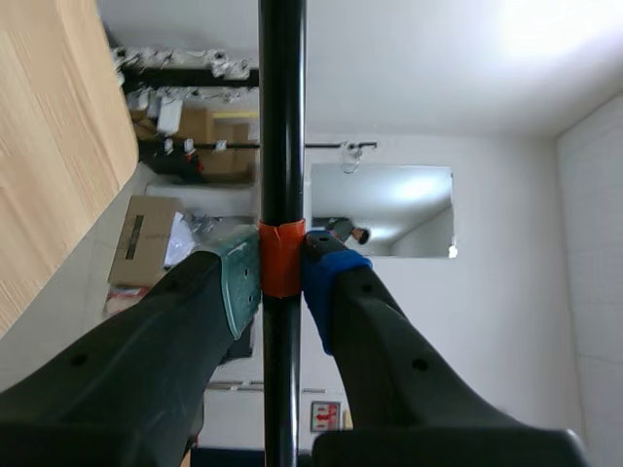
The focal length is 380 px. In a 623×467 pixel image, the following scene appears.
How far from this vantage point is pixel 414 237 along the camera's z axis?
2.389 m

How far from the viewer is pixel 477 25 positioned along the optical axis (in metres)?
1.521

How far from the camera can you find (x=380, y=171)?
2457 mm

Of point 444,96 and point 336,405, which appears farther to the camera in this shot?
point 336,405

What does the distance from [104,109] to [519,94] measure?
210.4 centimetres

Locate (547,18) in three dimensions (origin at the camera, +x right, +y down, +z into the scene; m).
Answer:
(0.905, -0.837, 1.478)

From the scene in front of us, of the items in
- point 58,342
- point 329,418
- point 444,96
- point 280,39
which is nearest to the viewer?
point 280,39

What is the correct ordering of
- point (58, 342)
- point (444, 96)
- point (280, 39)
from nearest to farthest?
point (280, 39)
point (58, 342)
point (444, 96)

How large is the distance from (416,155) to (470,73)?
0.701 metres

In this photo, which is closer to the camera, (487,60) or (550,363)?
(487,60)

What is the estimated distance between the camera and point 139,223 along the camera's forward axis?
6.255ft

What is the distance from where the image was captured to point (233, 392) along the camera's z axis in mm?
2226

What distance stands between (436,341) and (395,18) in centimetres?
173.9

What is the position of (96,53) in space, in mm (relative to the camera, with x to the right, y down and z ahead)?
(-253, -205, 431)

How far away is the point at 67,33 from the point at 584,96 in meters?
2.375

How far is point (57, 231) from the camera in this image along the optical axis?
372 mm

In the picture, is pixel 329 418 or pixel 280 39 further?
pixel 329 418

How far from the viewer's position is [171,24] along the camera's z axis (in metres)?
1.571

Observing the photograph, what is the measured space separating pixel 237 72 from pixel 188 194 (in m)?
0.900

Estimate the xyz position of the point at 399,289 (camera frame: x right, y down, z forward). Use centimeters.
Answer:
(50.0, 35.5, 233.1)

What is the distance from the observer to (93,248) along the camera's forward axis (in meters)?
1.658

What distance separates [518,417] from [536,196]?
134.9 centimetres

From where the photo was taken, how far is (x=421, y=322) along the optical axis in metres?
2.292
